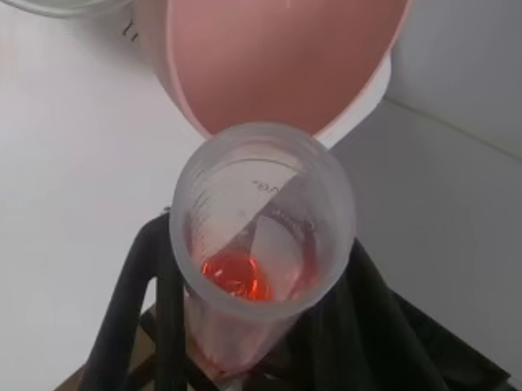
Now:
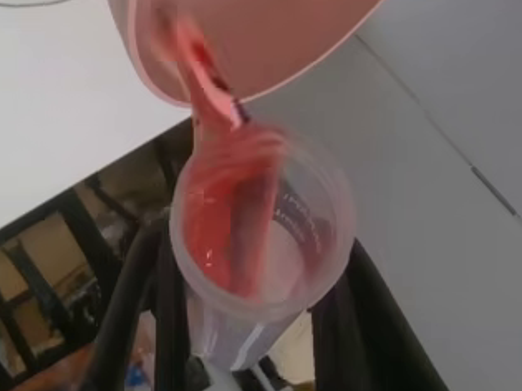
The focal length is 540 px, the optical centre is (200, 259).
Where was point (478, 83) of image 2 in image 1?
out of view
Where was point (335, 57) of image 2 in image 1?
[389, 132]
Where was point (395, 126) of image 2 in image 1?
[467, 173]
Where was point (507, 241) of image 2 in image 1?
out of view
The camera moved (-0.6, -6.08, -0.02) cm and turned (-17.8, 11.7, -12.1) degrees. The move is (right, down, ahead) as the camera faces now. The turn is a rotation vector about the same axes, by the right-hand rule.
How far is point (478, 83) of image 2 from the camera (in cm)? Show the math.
In image 1: out of view, so can't triangulate
Depth by eye ≈ 33.6 cm
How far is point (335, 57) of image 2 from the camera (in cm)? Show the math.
In image 1: (389, 132)
Lens distortion: small
With the camera's turn undone = (389, 132) rotated by (17.8, -11.7, 12.1) degrees = (328, -15)
Shift in y = -15 − 57 = -72 px
Pixels from centre = -15 − 259 = -274 px
Depth = (focal length × move down − pixels from centre × move ahead) / shift = (540 × (-6.08) − (-274) × (-0.02)) / (-72) = (-3283.2 − 5.48) / (-72) = -3288.68 / (-72) = 45.7 cm
